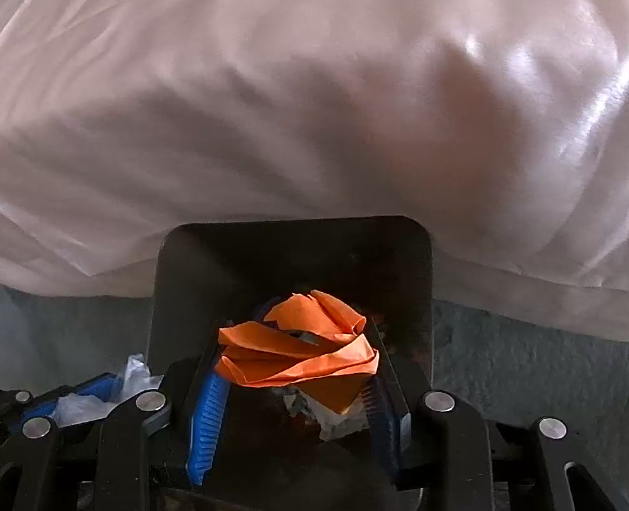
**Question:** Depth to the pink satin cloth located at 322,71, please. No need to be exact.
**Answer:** 0.10 meters

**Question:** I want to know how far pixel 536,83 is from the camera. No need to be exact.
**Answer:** 0.09 meters

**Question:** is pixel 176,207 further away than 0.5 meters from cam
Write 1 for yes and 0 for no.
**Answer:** 0

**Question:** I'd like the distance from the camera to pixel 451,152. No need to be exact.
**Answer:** 0.12 meters

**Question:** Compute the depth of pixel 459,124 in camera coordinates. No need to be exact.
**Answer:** 0.11 meters

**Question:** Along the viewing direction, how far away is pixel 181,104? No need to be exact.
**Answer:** 0.12 meters

